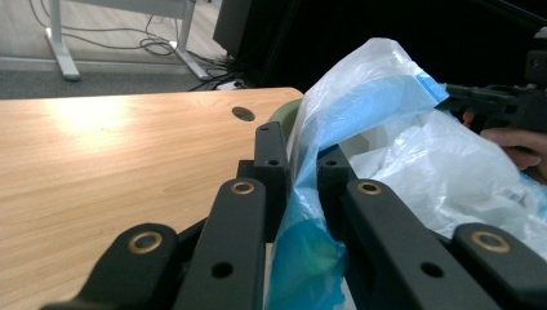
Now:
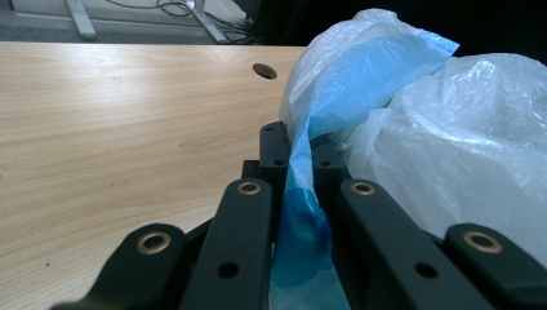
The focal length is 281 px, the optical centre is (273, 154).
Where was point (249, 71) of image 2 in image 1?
[229, 115]
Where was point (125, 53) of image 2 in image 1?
[113, 104]
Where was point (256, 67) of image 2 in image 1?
[235, 110]
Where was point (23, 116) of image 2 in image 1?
[17, 172]
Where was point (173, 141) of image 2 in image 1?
[158, 187]
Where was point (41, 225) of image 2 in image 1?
[34, 276]
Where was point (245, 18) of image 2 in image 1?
[226, 55]
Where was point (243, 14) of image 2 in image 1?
[223, 52]
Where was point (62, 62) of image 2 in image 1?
[53, 117]
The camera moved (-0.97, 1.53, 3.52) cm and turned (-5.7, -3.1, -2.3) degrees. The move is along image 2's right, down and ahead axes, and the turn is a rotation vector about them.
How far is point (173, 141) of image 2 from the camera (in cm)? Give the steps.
Same point in image 1: (158, 187)
Lens distortion: small
Corrected for the turn = (158, 187) rotated by (5.7, 3.1, 2.3) degrees = (175, 154)
Shift in y = 154 - 141 = 13 px
Pixels from centre = 154 - 154 = 0 px
Depth = (focal length * move down - pixels from centre * move ahead) / shift = (281 * 1.53 - 0 * 3.52) / 13 = (429.93 - 0) / 13 = 429.93 / 13 = 33.1 cm
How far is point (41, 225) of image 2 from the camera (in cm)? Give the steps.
Same point in image 1: (34, 276)
Lens distortion: small
Corrected for the turn = (34, 276) rotated by (5.7, 3.1, 2.3) degrees = (63, 231)
Shift in x = 63 - 41 = 22 px
Pixels from centre = 63 - 273 = -210 px
Depth = (focal length * move right - pixels from centre * move ahead) / shift = (281 * (-0.97) - (-210) * 3.52) / 22 = (-272.57 - (-739.2)) / 22 = 466.63 / 22 = 21.2 cm
